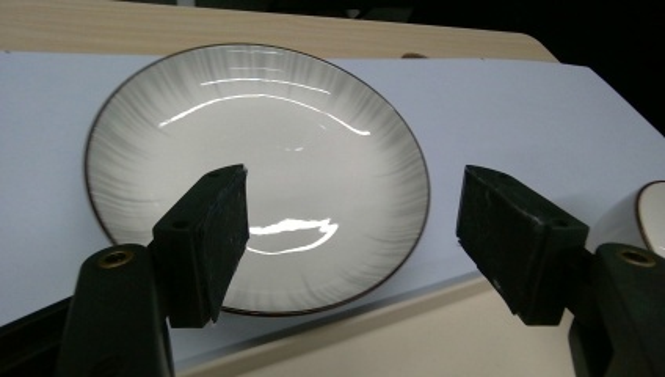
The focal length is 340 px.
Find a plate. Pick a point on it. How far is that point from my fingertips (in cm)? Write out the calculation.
Where the fingertips would meet: pixel (362, 194), depth ≈ 11.2 cm
Plate: pixel (254, 106), depth ≈ 23.3 cm
Ahead = object depth − fingertip depth = 23.3 − 11.2 = 12.1 cm
Right of the fingertips ≈ -6.3 cm
Down from the fingertips ≈ -5.8 cm
Distance = √(ahead² + right² + down²) = √(12.1² + (-6.3)² + (-5.8)²) = 14.8 cm
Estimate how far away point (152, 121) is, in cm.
19.6
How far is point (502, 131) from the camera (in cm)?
30.6
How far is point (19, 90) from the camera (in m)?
0.202
